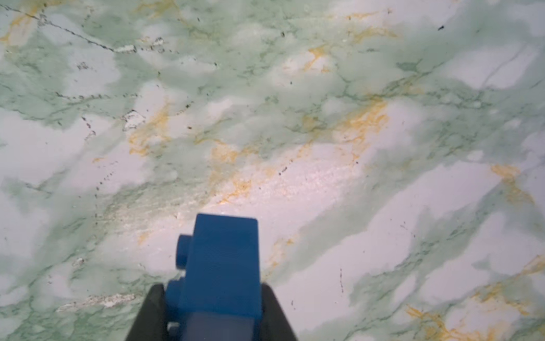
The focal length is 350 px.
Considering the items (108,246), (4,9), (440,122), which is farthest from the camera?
(440,122)

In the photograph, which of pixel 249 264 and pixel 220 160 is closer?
pixel 249 264

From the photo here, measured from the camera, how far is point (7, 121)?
161 mm

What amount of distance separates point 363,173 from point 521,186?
107mm

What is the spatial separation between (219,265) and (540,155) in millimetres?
242

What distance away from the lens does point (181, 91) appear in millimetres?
181

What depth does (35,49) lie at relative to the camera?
153mm

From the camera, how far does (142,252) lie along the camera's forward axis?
0.206 m

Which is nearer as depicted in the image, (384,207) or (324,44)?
(324,44)

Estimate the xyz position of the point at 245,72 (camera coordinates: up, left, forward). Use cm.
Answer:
(5.0, 1.5, 18.7)

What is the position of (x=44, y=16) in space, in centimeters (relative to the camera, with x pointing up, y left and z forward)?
(7.1, 11.4, 14.9)

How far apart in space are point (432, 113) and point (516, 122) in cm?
5.6

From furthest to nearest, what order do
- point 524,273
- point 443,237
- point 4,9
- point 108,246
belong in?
point 524,273
point 443,237
point 108,246
point 4,9

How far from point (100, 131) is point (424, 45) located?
18.7cm

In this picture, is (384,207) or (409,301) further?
(409,301)

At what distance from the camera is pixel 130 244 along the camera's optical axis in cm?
20.3

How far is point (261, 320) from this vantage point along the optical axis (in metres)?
0.087

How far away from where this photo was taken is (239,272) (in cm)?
9.6

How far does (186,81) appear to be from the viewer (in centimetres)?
18.0

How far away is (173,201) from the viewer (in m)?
0.201

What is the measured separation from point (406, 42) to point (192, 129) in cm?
12.8

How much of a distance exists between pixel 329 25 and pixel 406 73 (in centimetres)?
5.4

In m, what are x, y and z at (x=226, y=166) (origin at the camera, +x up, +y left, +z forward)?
(0.003, 0.027, 0.202)
